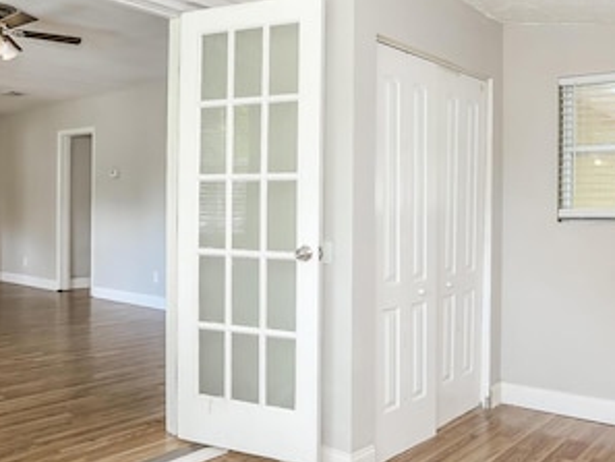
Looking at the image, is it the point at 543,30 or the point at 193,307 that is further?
the point at 543,30

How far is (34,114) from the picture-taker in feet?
33.0

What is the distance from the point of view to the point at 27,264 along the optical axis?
1024 cm

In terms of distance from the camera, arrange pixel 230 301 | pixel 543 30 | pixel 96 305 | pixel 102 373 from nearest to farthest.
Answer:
1. pixel 230 301
2. pixel 543 30
3. pixel 102 373
4. pixel 96 305

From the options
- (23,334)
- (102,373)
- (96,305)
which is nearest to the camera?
(102,373)

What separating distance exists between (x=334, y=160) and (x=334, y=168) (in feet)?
0.12

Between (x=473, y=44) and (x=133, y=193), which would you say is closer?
(x=473, y=44)

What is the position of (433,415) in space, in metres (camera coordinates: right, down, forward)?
(0.69, 0.99, 3.70)

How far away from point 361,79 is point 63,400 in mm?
2753

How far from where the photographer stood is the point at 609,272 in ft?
12.5

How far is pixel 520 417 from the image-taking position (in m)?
4.00

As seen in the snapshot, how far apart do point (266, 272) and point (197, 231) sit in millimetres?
433

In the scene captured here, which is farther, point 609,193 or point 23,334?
point 23,334

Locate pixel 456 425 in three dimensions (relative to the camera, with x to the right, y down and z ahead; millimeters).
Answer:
(849, 1097, 3872)

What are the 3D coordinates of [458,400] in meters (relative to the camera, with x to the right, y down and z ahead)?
(0.88, 0.98, 3.98)

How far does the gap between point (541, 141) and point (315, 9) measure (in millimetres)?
1818

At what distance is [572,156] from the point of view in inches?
158

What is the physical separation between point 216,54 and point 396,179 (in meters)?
1.05

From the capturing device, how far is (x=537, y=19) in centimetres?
389

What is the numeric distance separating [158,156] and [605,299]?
5.55 metres

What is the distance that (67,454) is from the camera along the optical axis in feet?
11.3

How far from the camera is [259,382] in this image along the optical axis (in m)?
3.24

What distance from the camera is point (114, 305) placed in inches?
327
